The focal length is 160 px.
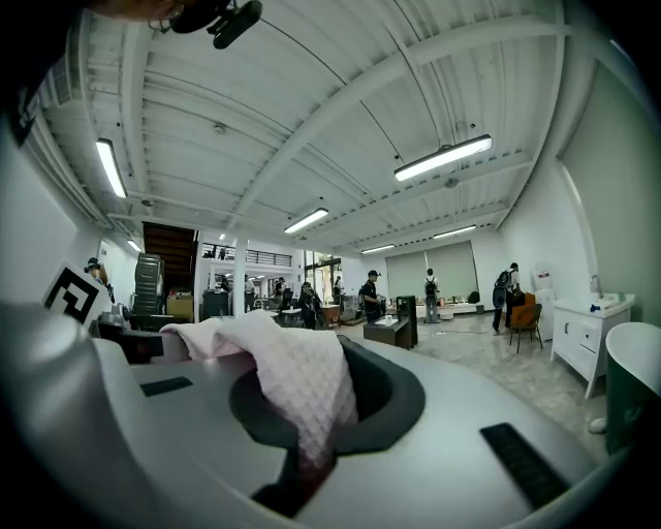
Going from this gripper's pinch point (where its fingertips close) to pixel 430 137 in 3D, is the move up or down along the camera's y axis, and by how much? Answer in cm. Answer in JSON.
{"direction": "up", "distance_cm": 146.5}

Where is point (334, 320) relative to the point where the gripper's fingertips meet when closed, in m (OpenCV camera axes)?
(0.089, 2.058, 4.891)

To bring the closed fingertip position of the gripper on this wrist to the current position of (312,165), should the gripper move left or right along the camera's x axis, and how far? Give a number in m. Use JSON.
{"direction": "left", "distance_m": 0.252}

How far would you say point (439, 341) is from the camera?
264.3 centimetres

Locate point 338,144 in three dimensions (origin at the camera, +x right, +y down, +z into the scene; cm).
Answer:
(7.7, -132.4, 159.8)

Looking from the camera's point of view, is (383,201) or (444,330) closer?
(383,201)

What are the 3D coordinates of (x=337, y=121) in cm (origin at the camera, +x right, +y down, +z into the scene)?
(5.7, -138.6, 130.1)

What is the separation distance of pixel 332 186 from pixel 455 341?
3.760 metres

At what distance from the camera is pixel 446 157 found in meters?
1.286

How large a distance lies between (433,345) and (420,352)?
427 millimetres

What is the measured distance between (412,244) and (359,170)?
3.566 metres

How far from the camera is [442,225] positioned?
3.436 metres

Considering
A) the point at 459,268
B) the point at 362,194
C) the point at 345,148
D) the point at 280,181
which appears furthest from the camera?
the point at 459,268

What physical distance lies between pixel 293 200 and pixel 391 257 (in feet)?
12.523

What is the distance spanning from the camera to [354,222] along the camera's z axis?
3760 mm

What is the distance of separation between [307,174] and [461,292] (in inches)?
211.00

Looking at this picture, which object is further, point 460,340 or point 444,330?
point 444,330

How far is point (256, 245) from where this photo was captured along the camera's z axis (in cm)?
486.7

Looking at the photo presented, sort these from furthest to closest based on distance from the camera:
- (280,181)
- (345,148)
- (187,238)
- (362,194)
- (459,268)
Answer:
1. (459,268)
2. (187,238)
3. (362,194)
4. (280,181)
5. (345,148)

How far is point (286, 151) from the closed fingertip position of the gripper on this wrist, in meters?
1.859

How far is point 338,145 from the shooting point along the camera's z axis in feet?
5.288

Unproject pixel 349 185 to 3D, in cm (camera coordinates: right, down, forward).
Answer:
(28.9, -115.7, 238.0)

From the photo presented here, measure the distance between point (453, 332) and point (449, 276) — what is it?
2013 mm

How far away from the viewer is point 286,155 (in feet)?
4.898

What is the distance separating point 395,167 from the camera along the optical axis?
1967 millimetres

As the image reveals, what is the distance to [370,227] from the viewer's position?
13.493ft

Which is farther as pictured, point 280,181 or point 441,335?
point 441,335
